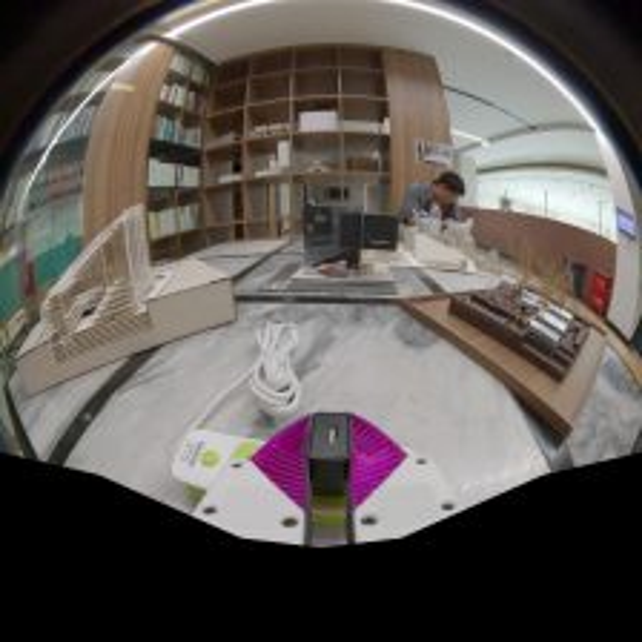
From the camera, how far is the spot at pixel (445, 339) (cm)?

Roughly 38.9 cm

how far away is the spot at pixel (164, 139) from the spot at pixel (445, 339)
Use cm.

Roughly 277.8 cm

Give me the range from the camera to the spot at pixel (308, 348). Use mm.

Roughly 379 mm

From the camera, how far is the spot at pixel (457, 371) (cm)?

Roughly 31.2 cm

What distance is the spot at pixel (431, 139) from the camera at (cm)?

Roughly 197.1 cm

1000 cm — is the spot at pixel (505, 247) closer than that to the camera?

Yes

